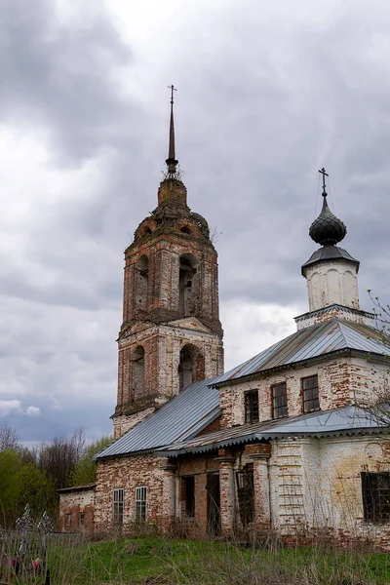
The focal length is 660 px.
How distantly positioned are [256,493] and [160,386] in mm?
12556

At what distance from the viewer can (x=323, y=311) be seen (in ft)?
65.5

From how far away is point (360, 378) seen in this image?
1631cm

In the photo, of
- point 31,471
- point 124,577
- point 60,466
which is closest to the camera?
point 124,577

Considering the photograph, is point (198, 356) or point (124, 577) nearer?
point (124, 577)

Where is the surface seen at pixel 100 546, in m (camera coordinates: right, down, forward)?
(-1.75, 4.73, 12.32)

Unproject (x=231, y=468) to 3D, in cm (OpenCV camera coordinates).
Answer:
(91, 436, 1639)

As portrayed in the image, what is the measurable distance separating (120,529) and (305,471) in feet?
19.1

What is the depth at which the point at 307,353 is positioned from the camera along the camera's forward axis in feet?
57.3

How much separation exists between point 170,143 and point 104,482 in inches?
736

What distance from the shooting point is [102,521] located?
2322 cm

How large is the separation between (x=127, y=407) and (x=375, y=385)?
48.0 ft

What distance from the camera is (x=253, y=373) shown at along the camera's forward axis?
1866cm

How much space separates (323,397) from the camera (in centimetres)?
1662

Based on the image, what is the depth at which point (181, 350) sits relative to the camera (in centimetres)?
2933

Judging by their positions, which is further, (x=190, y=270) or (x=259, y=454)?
(x=190, y=270)

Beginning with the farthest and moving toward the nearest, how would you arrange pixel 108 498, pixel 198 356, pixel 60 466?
pixel 60 466, pixel 198 356, pixel 108 498

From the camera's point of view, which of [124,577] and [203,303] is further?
[203,303]

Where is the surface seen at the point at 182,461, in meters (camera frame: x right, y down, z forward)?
(-0.36, 4.95, 19.36)

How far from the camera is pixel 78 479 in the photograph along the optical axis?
41875 millimetres

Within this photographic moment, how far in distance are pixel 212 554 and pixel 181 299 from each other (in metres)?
24.7

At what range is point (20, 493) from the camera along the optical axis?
134 feet

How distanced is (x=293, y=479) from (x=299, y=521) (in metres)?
0.91
